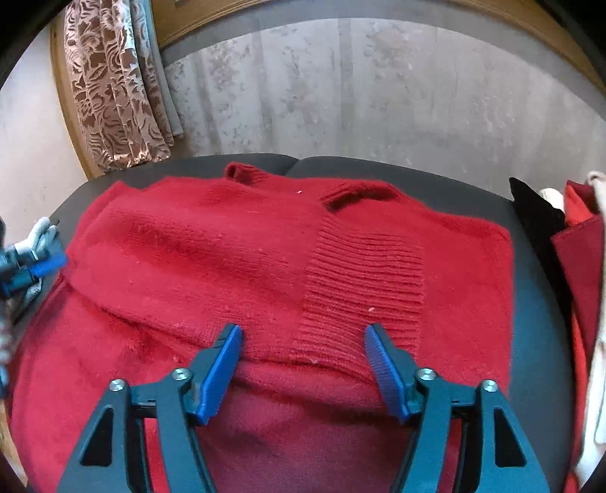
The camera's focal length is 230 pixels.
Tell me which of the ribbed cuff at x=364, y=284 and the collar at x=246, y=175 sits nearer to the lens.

the ribbed cuff

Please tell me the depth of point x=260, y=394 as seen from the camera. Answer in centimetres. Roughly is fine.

~10 centimeters

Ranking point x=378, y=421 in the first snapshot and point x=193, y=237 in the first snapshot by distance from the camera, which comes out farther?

point x=193, y=237 in the first snapshot

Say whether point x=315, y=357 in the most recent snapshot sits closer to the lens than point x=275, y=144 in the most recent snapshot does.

yes

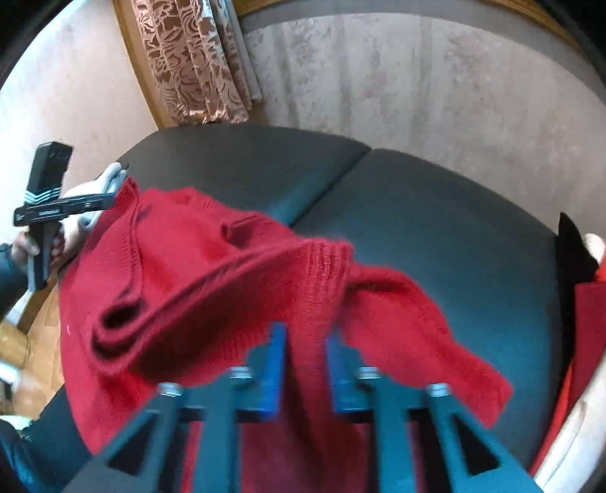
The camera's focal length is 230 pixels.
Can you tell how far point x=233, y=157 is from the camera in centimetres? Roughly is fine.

~36 centimeters

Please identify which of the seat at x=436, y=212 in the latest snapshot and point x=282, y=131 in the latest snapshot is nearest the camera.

the seat at x=436, y=212 in the latest snapshot

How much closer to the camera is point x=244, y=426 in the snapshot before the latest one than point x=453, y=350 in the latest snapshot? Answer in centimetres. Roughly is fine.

3 centimeters

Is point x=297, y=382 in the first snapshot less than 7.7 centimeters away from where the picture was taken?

no

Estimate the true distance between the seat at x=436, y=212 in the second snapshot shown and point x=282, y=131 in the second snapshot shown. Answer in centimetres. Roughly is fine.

~32 centimeters

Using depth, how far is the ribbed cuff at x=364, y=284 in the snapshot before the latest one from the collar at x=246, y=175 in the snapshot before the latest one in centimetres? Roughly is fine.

~16 centimeters

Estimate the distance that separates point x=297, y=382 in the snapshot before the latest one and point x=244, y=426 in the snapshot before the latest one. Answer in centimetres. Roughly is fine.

~4 centimeters

